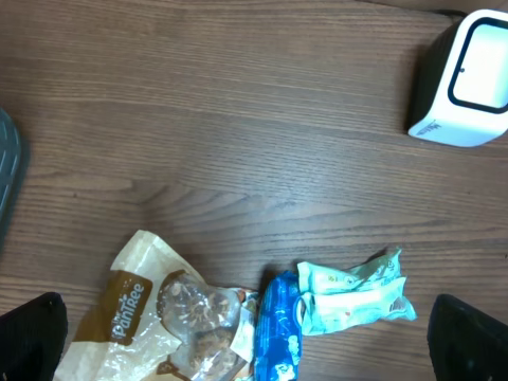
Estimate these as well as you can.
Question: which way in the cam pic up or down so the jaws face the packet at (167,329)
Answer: The gripper should go down.

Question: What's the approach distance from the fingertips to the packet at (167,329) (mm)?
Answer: 180 mm along the approach axis.

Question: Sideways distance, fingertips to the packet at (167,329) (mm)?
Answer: Roughly 77 mm to the left.

